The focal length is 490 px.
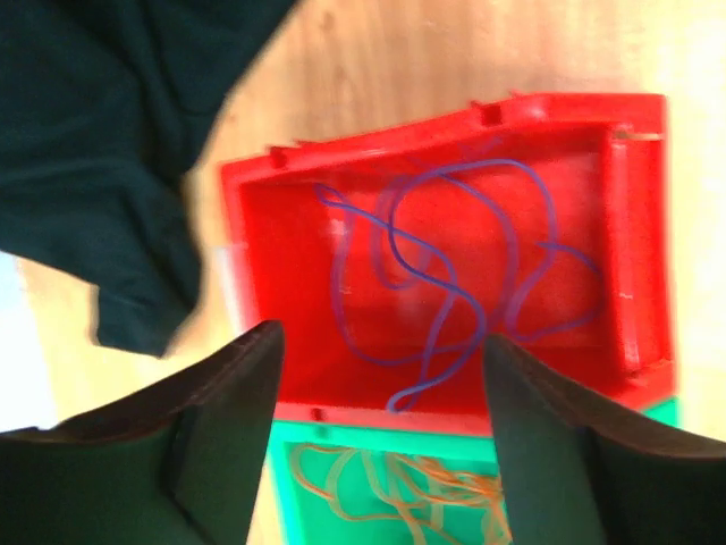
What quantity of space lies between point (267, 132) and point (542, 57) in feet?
0.520

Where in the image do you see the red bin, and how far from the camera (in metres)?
(643, 227), 0.183 metres

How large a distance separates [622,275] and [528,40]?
0.117 m

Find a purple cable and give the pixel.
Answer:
[440, 274]

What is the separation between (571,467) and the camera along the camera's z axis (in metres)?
0.076

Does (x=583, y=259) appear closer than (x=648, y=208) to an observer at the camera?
No

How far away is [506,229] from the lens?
0.241 m

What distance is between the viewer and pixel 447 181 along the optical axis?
0.818 ft

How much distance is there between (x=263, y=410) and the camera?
0.129 m

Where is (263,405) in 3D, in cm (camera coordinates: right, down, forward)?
(-2.6, 3.5, 12.8)

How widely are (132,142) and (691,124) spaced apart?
277 millimetres

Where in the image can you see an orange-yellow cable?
(395, 489)

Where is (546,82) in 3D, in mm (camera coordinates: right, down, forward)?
(84, -87, 222)

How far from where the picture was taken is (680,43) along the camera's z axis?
0.196m

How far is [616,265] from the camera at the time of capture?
18.4 centimetres

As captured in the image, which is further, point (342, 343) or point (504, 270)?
point (342, 343)

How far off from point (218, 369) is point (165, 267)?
22.2 cm

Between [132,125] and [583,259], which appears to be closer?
[583,259]

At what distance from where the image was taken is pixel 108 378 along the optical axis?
0.410 meters

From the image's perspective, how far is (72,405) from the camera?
44.0 cm
